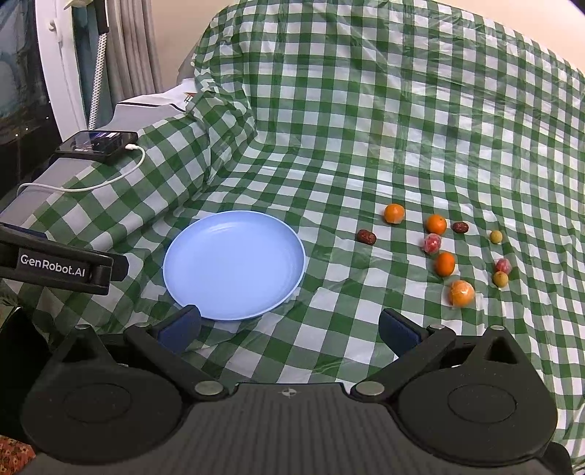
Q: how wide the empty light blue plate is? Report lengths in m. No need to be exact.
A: 0.20 metres
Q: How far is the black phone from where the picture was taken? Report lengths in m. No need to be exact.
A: 0.33 metres
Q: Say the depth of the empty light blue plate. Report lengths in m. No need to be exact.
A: 0.39 metres
